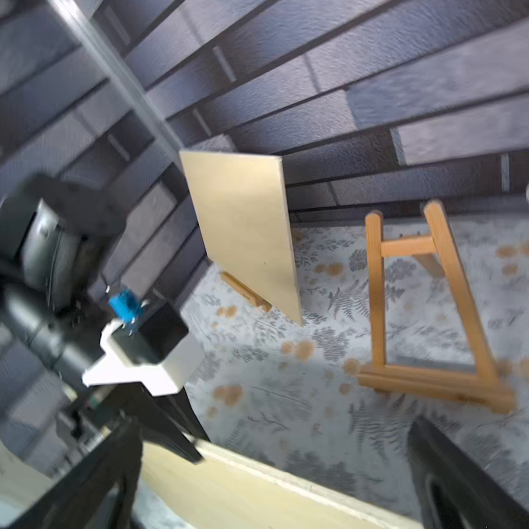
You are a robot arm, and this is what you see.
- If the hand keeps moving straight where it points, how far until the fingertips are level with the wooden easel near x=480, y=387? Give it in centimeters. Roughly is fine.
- Roughly 21 centimeters.
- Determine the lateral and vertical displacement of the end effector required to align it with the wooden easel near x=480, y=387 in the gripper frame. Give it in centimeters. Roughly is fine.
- Right 26 centimeters and down 22 centimeters.
